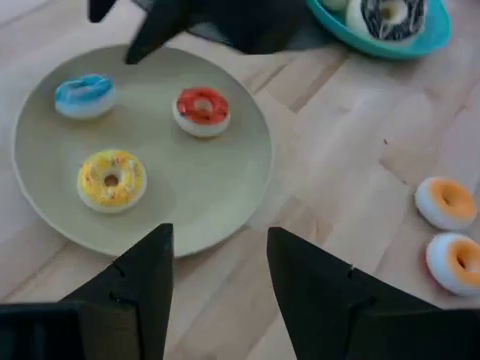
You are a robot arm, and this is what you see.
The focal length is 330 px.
Relative to the round cream plate at (207,173), tell me if the yellow donut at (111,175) is right or left in the image. left
Is the yellow donut narrower than a width of 3 cm? Answer yes or no. no
